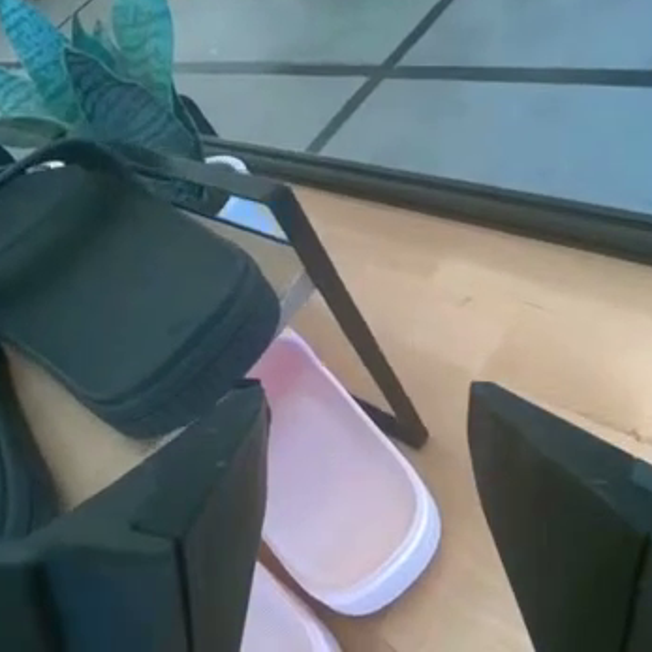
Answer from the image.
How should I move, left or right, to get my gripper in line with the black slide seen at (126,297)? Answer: left
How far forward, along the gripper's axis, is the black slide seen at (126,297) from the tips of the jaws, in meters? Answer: 0.107 meters
